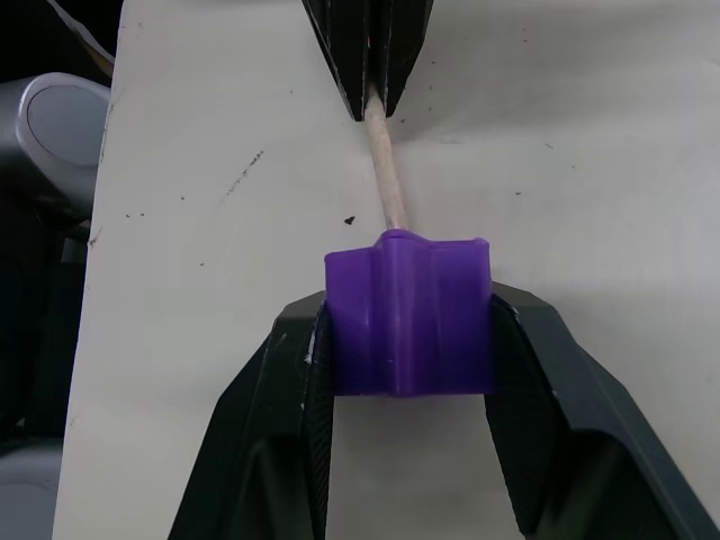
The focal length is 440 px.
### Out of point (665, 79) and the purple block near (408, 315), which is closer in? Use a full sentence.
Of the two, point (665, 79) and the purple block near (408, 315), the one nearest the camera is the purple block near (408, 315).

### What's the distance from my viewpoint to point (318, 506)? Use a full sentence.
Point (318, 506) is at a depth of 6.7 centimetres.

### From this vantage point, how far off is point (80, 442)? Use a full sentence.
Along the camera's viewing axis, point (80, 442) is 10.4 centimetres out.

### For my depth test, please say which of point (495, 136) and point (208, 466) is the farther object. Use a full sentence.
Comparing how far point (495, 136) and point (208, 466) are from the camera, the farther is point (495, 136).

